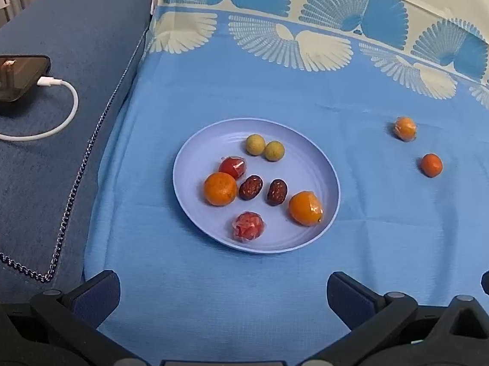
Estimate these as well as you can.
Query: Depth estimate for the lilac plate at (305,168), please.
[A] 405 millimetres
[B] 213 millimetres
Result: A
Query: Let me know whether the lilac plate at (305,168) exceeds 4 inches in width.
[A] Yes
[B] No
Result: A
